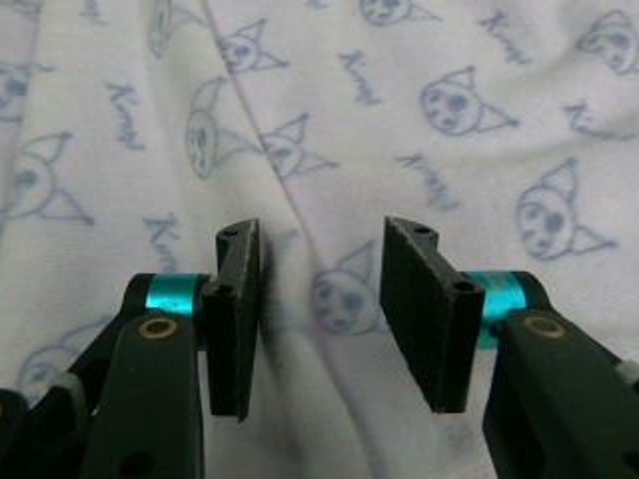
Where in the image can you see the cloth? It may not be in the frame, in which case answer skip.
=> (414, 150)
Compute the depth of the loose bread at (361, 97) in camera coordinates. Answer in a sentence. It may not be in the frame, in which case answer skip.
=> skip
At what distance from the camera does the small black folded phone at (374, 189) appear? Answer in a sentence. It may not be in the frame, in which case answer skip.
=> skip
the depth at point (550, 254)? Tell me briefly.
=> Looks like 12.1 centimeters.
